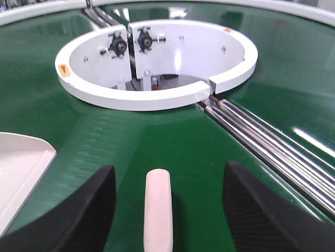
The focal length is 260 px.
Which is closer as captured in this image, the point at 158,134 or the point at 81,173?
the point at 81,173

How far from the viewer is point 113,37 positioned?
1.00 m

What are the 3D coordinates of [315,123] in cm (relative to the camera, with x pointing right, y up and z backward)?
(33.5, -1.5, -59.8)

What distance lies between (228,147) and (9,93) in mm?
600

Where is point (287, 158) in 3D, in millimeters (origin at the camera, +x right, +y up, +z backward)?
(233, -80, -509)

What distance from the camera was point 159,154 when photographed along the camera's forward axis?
51.9 cm

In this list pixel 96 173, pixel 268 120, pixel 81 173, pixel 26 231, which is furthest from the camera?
pixel 268 120

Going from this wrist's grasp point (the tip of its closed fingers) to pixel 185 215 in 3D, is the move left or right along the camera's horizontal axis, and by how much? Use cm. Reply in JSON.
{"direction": "right", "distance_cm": 2.7}

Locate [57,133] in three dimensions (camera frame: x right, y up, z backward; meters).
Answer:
(-0.244, -0.036, -0.575)

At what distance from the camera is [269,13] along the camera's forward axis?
1.30m

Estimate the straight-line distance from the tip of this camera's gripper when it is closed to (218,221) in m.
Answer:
0.32

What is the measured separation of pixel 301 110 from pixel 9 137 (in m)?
0.65

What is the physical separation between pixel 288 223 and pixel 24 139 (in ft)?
1.77

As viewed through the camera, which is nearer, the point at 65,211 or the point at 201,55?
the point at 65,211

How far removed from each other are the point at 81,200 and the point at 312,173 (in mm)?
495

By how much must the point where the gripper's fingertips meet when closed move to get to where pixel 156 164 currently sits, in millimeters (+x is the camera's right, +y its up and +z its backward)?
(-23, -61, -379)

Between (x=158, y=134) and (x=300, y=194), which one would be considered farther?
(x=158, y=134)

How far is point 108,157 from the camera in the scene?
0.52 m

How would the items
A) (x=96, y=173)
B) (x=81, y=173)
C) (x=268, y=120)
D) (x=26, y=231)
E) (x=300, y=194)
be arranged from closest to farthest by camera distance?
(x=26, y=231) → (x=96, y=173) → (x=300, y=194) → (x=81, y=173) → (x=268, y=120)

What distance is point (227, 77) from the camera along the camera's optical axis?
69.4 cm

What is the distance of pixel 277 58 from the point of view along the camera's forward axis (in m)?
0.88

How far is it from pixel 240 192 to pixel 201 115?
53.0 cm

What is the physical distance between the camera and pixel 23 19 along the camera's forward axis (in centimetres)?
123.4

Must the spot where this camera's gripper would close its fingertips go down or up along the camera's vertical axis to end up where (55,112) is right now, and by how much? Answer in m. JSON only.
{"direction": "up", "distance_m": 0.040}

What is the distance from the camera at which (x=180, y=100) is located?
631mm

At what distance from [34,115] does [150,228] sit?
0.44m

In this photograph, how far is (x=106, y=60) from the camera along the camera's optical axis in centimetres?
100.9
